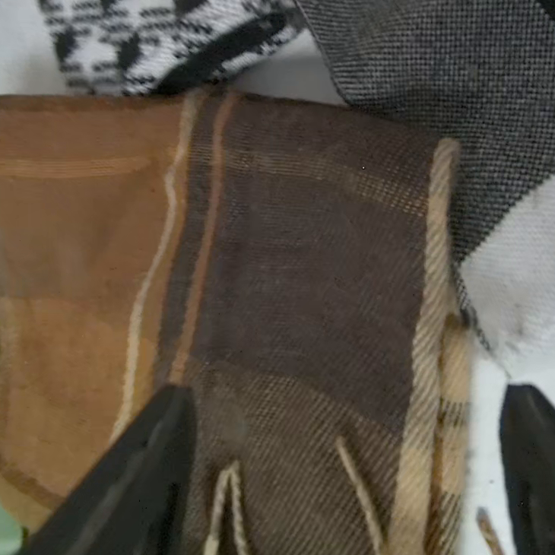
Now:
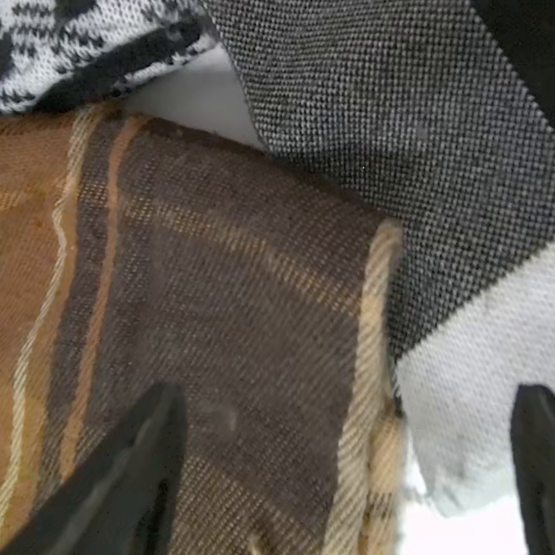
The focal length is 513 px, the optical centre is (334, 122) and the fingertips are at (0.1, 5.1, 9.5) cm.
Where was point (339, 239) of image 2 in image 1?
[408, 152]
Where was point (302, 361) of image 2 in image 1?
[379, 273]
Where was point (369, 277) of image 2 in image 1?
[434, 179]
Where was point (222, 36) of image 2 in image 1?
[306, 17]
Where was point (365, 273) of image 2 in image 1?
[430, 176]
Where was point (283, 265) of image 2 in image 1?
[362, 182]
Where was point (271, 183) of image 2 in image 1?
[350, 120]
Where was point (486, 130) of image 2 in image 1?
[527, 67]
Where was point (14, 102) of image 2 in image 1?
[140, 84]
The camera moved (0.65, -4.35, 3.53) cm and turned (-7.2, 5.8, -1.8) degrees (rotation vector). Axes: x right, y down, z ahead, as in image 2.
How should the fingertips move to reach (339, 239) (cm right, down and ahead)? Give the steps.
In image 1: (408, 152)
Lens distortion: small
Without the rotation = (408, 152) rotated by (7.2, -5.8, 1.8) degrees = (356, 89)
Disparity in y = 89 - 239 = -150 px
Pixels from centre = 89 - 122 = -33 px
Depth = (focal length × move down - pixels from centre × move ahead) / disparity = (513 × (-4.35) - (-33) × 3.53) / (-150) = (-2231.55 - (-116.49)) / (-150) = -2115.06 / (-150) = 14.1 cm
Right of the camera ≈ 0.1 cm
Down from the camera ≈ 3.0 cm
Offset = (right, down, depth) - fingertips = (0.1, 3.0, 14.1) - (0.1, 5.1, 9.5) = (0.0, -2.1, 4.6) cm
Would closing now pinch that exact spot? no
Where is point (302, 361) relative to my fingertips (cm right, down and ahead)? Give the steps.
In image 1: (379, 273)
Lens distortion: small
Without the rotation = (379, 273) rotated by (7.2, -5.8, 1.8) degrees = (323, 205)
Disparity in y = 205 - 361 = -156 px
Pixels from centre = 205 - 122 = 83 px
Depth = (focal length × move down - pixels from centre × move ahead) / disparity = (513 × (-4.35) - 83 × 3.53) / (-156) = (-2231.55 - 292.99) / (-156) = -2524.54 / (-156) = 16.2 cm
Right of the camera ≈ -1.0 cm
Down from the camera ≈ 7.1 cm
Offset = (right, down, depth) - fingertips = (-1.0, 7.1, 16.2) - (0.1, 5.1, 9.5) = (-1.1, 2.0, 6.7) cm
Would closing now pinch that exact spot? no
